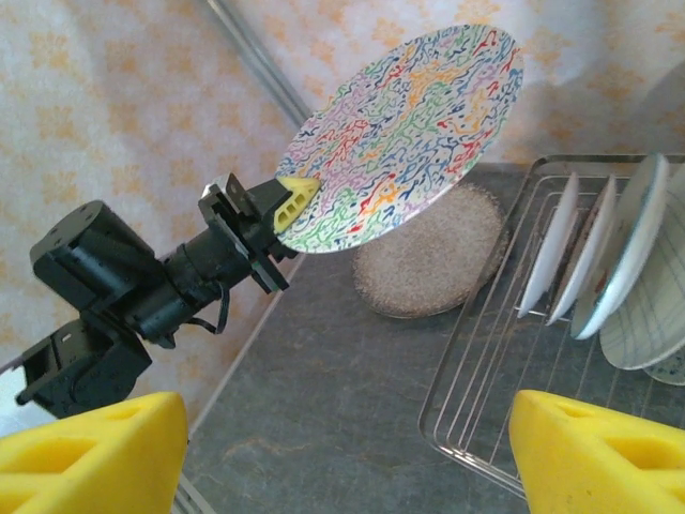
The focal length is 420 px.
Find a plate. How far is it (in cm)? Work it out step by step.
Pixel: (400, 133)
Edge pixels: (304, 210), (515, 42)
Apparent size = √((515 − 304)² + (210 − 42)²) = 270 px
Physical size ≈ 21.5 cm
Depth = focal length × physical size / apparent size = 420 × 21.5 / 270 = 33.4 cm
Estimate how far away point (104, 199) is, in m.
0.66
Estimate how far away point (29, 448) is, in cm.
6.8
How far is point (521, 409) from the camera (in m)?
0.09
